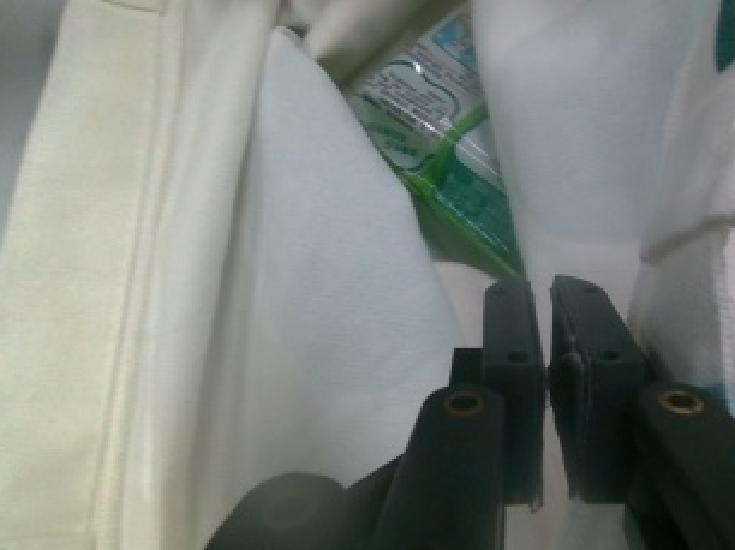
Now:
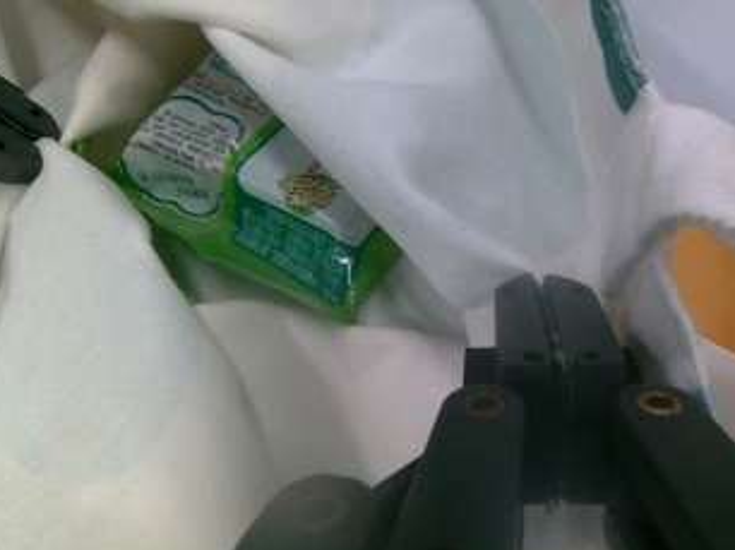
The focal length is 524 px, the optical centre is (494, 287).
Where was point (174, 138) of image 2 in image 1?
[398, 98]
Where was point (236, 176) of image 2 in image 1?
[454, 145]
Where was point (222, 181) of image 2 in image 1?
[437, 146]
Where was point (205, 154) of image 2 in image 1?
[427, 120]
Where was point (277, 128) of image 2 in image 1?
[489, 112]
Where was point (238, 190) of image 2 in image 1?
[452, 158]
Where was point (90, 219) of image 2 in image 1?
[363, 160]
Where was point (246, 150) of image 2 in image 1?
[463, 125]
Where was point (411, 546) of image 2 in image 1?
on the gripper
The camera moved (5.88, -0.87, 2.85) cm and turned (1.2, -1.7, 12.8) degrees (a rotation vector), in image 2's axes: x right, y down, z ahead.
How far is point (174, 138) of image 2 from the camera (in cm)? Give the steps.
Same point in image 1: (398, 98)
Lens distortion: small
With the camera's turn undone = (398, 98) rotated by (-1.2, 1.7, -12.8) degrees = (377, 135)
Disparity in x = 377 - 174 = 203 px
Pixels from centre = 377 - 494 = -117 px
Depth = (focal length × move right - pixels from centre × move ahead) / disparity = (524 × 5.88 - (-117) × 2.85) / 203 = (3081.12 - (-333.45)) / 203 = 3414.57 / 203 = 16.8 cm
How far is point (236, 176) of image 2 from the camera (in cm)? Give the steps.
Same point in image 1: (454, 145)
Lens distortion: small
With the camera's turn undone = (454, 145) rotated by (-1.2, 1.7, -12.8) degrees = (441, 168)
Disparity in x = 441 - 236 = 205 px
Pixels from centre = 441 - 494 = -53 px
Depth = (focal length × move right - pixels from centre × move ahead) / disparity = (524 × 5.88 - (-53) × 2.85) / 205 = (3081.12 - (-151.05)) / 205 = 3232.17 / 205 = 15.8 cm
